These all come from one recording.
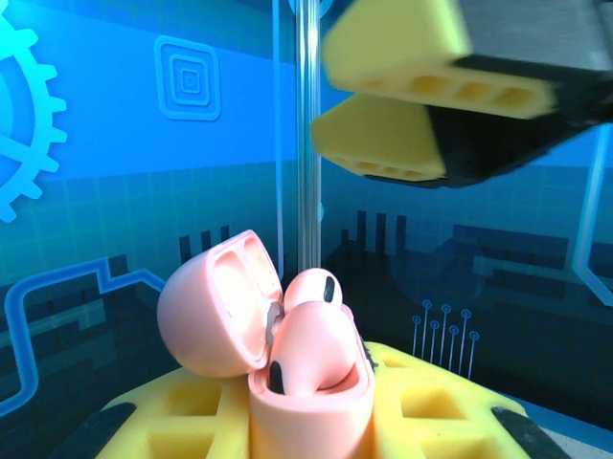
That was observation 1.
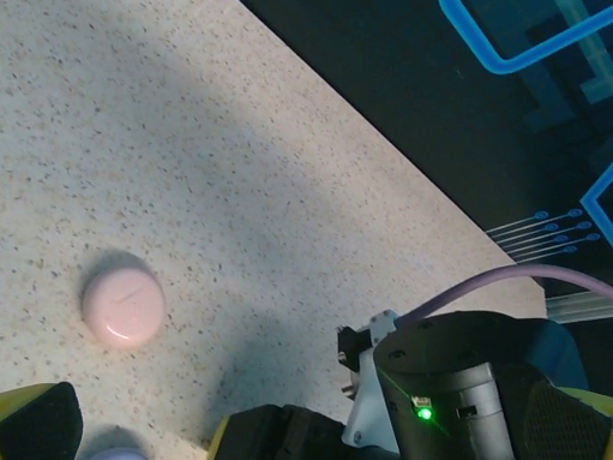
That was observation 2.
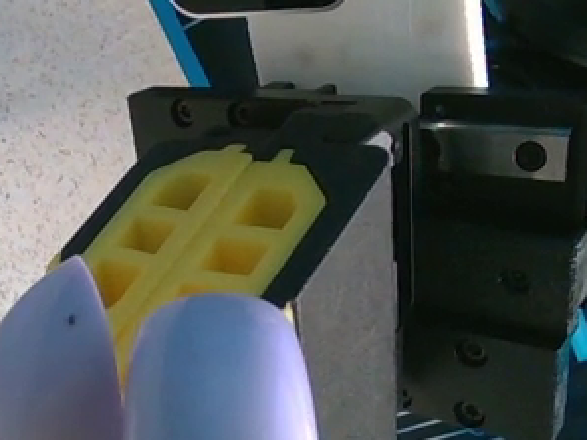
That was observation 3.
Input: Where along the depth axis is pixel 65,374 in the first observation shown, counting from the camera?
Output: 18.6 inches.
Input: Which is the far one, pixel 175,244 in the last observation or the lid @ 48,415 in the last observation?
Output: Pixel 175,244 in the last observation.
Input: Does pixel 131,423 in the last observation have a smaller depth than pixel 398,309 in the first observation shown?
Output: Yes.
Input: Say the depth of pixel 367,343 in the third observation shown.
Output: 5.2 inches.
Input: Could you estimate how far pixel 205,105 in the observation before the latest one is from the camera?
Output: 15.2 inches.
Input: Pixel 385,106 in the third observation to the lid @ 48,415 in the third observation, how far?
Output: 3.3 inches.
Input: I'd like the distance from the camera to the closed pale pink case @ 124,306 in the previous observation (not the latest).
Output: 10.6 inches.
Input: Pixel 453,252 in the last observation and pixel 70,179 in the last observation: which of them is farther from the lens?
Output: Pixel 70,179 in the last observation.
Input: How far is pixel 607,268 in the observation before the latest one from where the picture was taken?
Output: 30.3 inches.
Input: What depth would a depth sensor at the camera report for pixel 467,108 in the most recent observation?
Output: 6.1 inches.
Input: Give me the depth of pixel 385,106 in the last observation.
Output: 5.9 inches.
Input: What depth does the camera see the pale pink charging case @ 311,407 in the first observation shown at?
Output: 2.1 inches.
